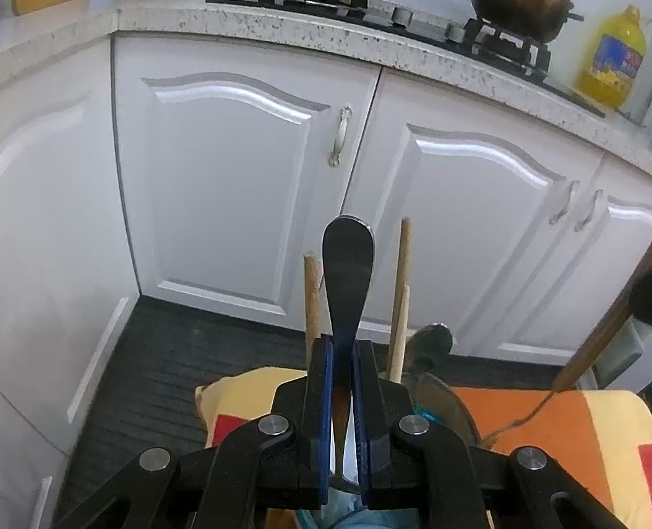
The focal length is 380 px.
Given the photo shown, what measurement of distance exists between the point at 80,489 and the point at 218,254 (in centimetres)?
61.5

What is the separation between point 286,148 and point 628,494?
2.386 feet

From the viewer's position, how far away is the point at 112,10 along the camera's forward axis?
423 millimetres

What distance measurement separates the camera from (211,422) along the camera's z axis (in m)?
0.323

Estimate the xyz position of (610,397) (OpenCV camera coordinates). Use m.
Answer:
(0.396, 0.187, 0.400)

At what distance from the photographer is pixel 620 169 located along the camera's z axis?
0.563 meters

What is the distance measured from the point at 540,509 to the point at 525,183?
683mm

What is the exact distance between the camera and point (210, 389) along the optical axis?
1.338ft

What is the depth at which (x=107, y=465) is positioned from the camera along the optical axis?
637mm

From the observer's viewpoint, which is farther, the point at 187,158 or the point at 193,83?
the point at 187,158

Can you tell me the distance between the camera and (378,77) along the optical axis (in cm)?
52.6

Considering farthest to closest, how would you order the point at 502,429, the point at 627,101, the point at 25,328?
the point at 627,101 → the point at 25,328 → the point at 502,429

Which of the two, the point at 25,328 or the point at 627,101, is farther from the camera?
the point at 627,101

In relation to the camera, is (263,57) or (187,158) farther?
(187,158)

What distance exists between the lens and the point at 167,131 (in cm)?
61.0

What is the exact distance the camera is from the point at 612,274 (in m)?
0.745

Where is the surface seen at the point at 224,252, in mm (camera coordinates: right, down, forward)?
(-218, -26, 800)

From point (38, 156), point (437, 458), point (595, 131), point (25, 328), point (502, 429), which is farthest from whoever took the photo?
point (595, 131)

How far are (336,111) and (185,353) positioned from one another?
674 millimetres

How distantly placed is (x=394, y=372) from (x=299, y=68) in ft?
1.616

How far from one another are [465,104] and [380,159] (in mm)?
172

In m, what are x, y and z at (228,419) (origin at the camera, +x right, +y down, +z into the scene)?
(-0.089, 0.140, 0.317)

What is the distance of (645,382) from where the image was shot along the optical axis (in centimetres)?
76.1
